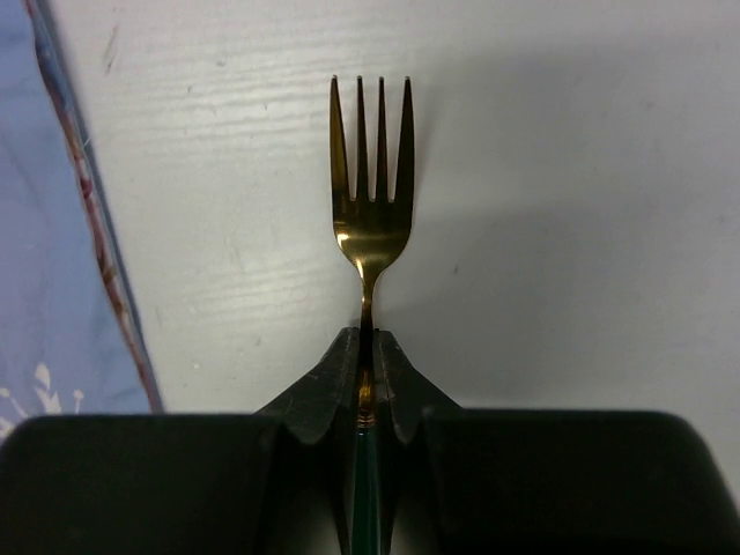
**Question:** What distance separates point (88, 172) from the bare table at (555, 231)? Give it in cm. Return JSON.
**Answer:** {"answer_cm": 14.2}

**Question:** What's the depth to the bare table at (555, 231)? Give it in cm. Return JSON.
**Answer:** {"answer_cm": 13.2}

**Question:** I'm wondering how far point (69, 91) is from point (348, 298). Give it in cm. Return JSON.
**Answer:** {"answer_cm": 10.2}

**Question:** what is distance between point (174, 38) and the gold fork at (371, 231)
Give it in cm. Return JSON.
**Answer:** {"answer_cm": 7.7}

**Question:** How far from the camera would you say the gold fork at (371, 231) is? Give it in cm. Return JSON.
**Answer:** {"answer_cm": 13.3}

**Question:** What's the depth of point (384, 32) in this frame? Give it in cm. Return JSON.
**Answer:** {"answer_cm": 12.0}

